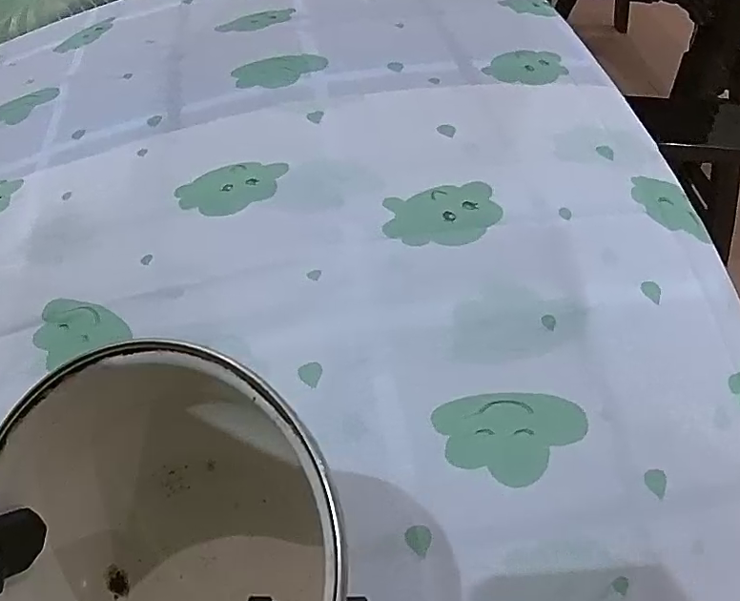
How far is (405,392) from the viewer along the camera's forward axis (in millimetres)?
266

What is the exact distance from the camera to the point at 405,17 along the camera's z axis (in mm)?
458

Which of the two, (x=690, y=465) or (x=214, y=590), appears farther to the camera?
(x=690, y=465)

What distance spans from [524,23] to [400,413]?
0.368m

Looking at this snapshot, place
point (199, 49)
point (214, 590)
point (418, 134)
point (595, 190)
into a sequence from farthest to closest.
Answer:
1. point (199, 49)
2. point (418, 134)
3. point (595, 190)
4. point (214, 590)

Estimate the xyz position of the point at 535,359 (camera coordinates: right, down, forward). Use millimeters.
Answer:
(79, 25, 273)

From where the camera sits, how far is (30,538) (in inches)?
5.02

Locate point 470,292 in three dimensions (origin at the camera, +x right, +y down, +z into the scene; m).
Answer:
(0.051, -0.005, 0.295)

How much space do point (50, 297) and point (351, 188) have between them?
0.622 feet

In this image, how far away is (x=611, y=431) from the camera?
0.822 ft

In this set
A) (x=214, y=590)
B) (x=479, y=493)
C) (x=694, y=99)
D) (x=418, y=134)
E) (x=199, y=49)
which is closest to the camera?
(x=214, y=590)

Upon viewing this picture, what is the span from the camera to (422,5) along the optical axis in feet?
1.544

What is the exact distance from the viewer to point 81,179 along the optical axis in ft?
1.227

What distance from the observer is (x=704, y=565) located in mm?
212

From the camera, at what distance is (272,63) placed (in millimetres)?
428

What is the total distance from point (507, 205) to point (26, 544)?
0.288 m

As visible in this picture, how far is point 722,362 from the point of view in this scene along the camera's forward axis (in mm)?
267

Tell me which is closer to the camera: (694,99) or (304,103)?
(304,103)

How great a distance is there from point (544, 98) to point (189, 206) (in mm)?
248

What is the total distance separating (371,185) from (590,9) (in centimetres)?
225.6

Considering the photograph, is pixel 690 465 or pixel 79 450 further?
pixel 690 465

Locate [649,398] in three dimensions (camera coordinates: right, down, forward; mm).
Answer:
(136, 39, 258)

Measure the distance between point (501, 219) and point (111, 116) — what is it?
30.1 centimetres
